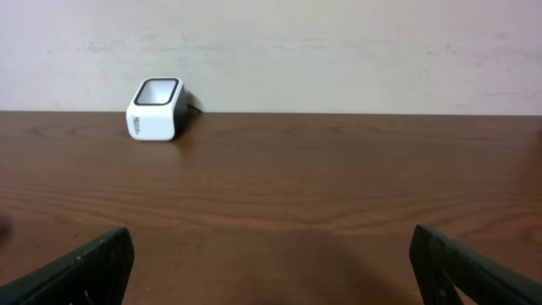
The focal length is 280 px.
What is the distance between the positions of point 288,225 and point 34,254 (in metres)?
0.28

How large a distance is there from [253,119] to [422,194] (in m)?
0.35

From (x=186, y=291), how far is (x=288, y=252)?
10.5 cm

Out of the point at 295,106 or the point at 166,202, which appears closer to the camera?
the point at 166,202

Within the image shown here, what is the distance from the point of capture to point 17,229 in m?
0.33

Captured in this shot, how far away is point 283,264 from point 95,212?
0.25 m

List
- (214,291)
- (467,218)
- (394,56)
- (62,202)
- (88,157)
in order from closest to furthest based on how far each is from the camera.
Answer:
(214,291)
(467,218)
(62,202)
(88,157)
(394,56)

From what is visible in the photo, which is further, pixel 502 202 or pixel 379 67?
pixel 379 67

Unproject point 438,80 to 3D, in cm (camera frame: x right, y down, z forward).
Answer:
(34.5, -14.3, 55.4)

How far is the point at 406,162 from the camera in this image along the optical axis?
422 millimetres

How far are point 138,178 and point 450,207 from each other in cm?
42.6

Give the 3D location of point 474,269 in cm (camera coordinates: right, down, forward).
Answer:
(5.0, 2.9, 6.6)

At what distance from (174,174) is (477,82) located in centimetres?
60.6

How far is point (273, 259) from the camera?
0.916 feet

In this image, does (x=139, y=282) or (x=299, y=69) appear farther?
(x=299, y=69)

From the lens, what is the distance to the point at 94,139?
0.52m

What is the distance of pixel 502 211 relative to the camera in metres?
0.33

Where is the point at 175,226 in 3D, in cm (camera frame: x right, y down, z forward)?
(-11.0, 8.9, 32.4)

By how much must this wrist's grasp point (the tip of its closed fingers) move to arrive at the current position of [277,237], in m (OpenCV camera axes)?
(0.010, 0.061, 0.210)

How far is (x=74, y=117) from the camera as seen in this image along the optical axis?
2.017 ft

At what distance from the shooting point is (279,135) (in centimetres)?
51.3

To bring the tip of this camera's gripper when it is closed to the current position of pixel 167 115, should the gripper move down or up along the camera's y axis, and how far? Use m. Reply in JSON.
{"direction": "up", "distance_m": 0.096}

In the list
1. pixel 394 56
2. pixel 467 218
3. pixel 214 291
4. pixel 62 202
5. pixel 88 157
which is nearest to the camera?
pixel 214 291

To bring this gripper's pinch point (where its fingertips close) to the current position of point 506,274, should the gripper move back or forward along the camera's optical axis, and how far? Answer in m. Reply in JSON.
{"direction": "back", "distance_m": 0.032}

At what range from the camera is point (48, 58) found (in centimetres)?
57.8

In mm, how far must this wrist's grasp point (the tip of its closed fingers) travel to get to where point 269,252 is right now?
205

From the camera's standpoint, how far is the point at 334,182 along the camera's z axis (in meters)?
0.39
